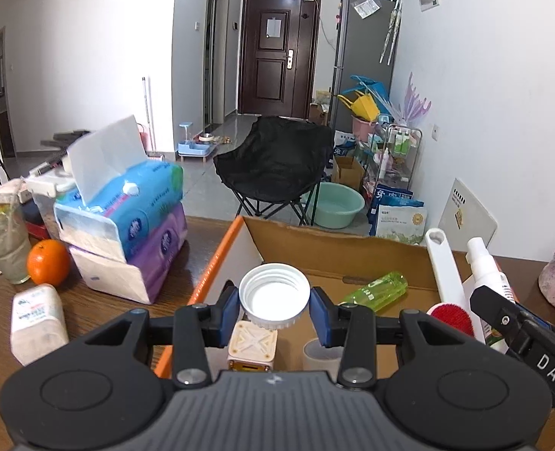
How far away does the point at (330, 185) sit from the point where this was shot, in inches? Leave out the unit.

75.9

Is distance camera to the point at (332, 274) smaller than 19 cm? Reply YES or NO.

NO

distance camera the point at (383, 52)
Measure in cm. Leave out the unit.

218.6

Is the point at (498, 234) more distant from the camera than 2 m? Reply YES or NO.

NO

